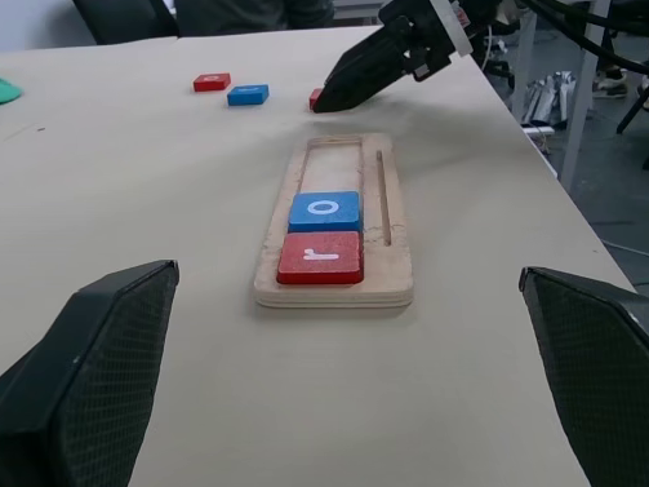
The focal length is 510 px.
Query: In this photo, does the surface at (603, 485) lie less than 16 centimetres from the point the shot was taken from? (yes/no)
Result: yes
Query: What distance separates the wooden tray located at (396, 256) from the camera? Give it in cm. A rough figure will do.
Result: roughly 20 centimetres
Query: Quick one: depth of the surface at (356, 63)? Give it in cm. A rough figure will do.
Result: roughly 35 centimetres
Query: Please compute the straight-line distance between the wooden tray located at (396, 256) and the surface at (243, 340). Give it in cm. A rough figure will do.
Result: roughly 7 centimetres
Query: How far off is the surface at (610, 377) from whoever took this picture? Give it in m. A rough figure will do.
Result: roughly 0.07 metres
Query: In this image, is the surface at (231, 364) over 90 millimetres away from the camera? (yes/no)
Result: yes
